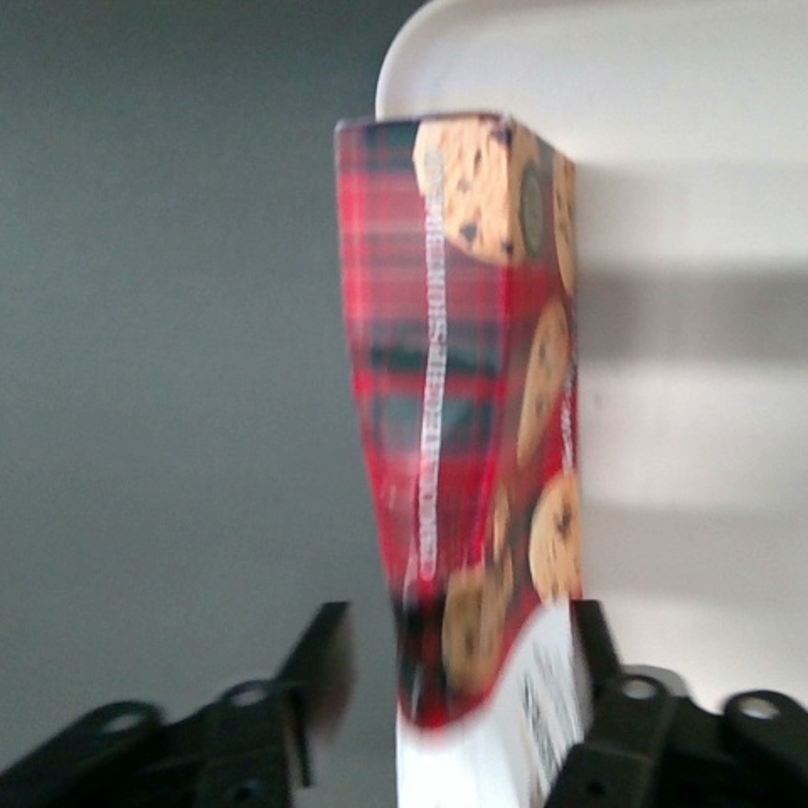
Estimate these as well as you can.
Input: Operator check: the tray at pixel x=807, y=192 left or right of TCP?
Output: Easy: right.
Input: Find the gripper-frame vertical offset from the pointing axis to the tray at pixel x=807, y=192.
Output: For the arm to point straight at the tray at pixel x=807, y=192, its up/down shift in gripper coordinates is 104 mm up.
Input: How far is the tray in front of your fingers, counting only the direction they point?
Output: The tray: 6 mm.
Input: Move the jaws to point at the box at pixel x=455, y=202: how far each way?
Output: 4 mm right and 95 mm up should do it.
